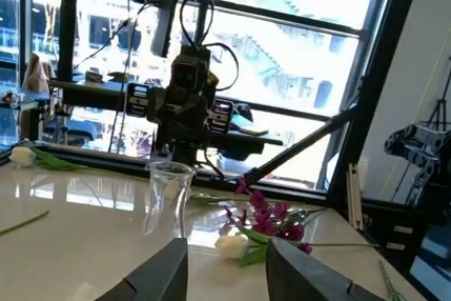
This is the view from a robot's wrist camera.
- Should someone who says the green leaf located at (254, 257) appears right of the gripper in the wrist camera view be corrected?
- No.
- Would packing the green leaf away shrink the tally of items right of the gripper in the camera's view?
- Yes.
